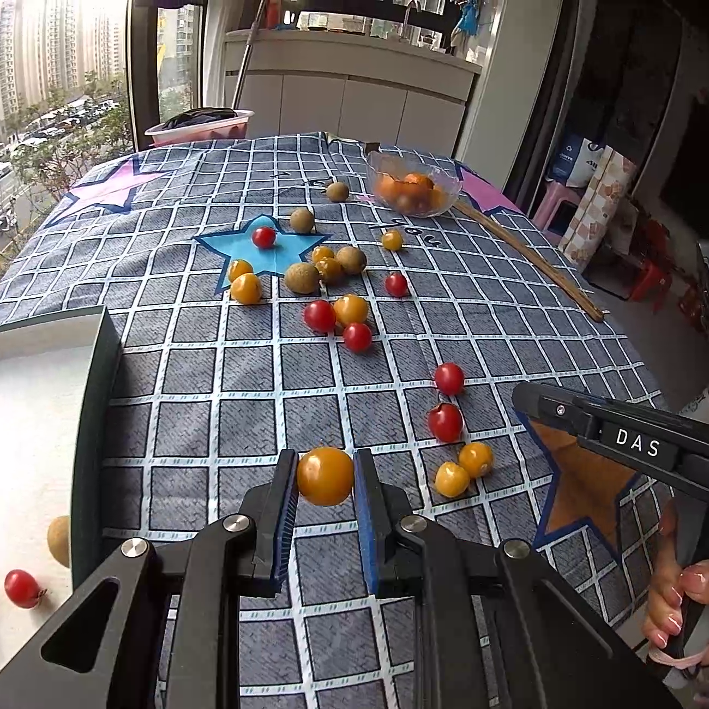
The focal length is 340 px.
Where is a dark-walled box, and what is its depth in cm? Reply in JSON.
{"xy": [91, 415], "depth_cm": 15.9}
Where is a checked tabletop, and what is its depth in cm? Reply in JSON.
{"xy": [225, 382], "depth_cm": 20.8}
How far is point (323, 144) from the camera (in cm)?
49.5
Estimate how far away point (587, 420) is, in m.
0.11
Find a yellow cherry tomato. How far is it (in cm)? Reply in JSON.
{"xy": [324, 475], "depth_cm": 10.7}
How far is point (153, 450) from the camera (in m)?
0.17
